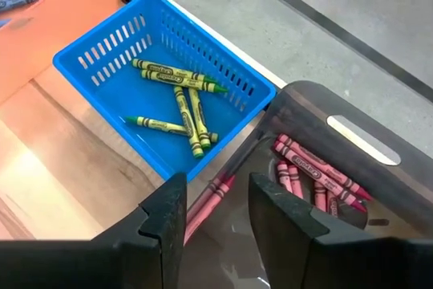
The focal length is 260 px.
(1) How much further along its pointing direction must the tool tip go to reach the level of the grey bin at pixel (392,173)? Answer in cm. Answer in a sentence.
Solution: The along-axis distance from the fingertips to the grey bin at pixel (392,173) works out to 7.8cm.
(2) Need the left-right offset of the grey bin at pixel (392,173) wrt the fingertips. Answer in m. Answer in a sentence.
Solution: In the left-right direction, the grey bin at pixel (392,173) is displaced from the claw by 0.135m right.
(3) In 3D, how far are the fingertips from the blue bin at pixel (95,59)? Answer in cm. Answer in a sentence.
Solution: The distance separating the blue bin at pixel (95,59) from the fingertips is 19.2cm.
